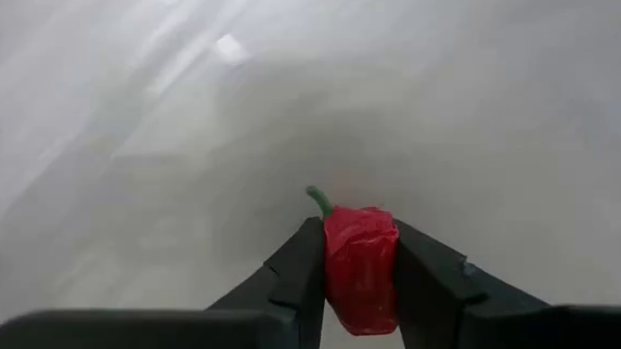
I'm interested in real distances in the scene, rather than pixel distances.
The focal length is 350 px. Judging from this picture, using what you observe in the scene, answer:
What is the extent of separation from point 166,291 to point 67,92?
0.213 feet

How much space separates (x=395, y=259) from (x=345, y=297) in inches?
0.62

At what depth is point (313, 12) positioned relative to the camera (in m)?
0.098

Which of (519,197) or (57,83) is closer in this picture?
(57,83)

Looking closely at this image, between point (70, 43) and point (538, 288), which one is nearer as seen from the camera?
point (70, 43)

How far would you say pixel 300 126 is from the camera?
104 mm

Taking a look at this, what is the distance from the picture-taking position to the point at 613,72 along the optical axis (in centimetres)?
10.9

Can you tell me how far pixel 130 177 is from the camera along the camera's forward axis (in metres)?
0.103

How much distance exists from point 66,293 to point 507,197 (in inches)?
5.72

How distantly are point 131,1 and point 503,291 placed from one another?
11.0 cm

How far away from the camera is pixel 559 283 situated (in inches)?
4.94

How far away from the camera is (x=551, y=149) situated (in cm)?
11.3

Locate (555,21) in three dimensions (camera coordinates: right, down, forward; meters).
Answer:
(0.075, -0.047, 0.104)

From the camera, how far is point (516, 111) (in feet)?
0.359

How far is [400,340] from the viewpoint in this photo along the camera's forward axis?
0.409 feet

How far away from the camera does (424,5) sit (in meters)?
0.100

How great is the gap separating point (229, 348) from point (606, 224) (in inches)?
5.63

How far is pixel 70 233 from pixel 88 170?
0.067 feet

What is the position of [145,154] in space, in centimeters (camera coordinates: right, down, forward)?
(-4.8, -0.6, 10.2)

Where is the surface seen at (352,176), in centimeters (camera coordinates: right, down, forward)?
(1.3, 0.1, 10.9)

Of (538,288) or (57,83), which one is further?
(538,288)
